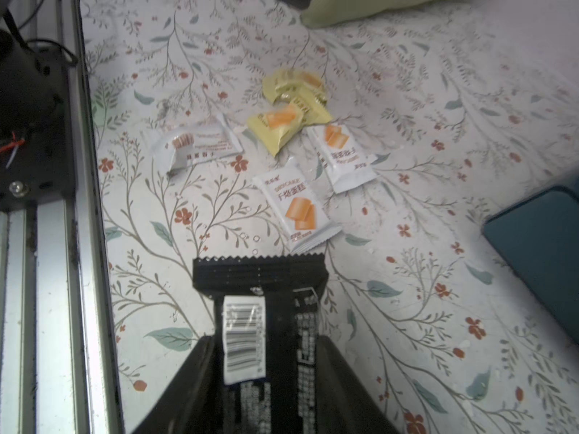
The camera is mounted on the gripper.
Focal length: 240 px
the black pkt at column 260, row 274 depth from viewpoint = 8.6 centimeters
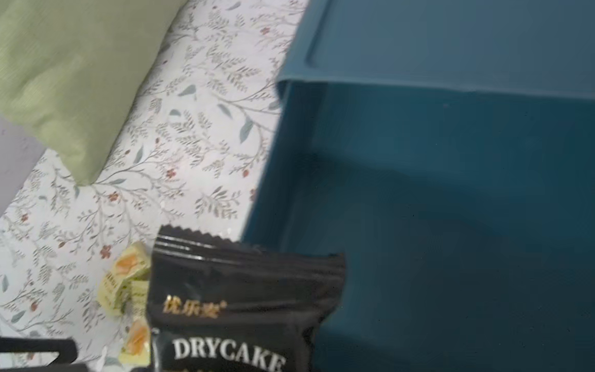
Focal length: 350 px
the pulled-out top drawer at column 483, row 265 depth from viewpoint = 18.5 centimeters
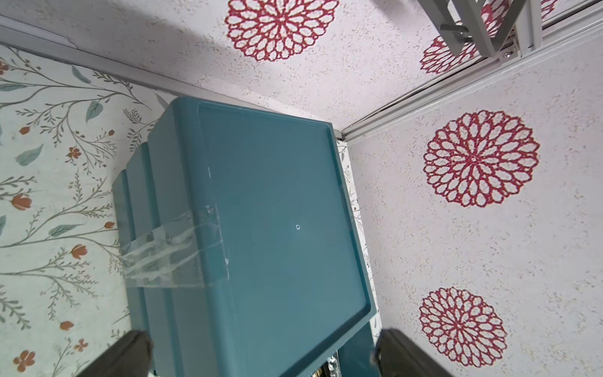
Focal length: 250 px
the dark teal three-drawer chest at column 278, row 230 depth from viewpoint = 20.3 centimeters
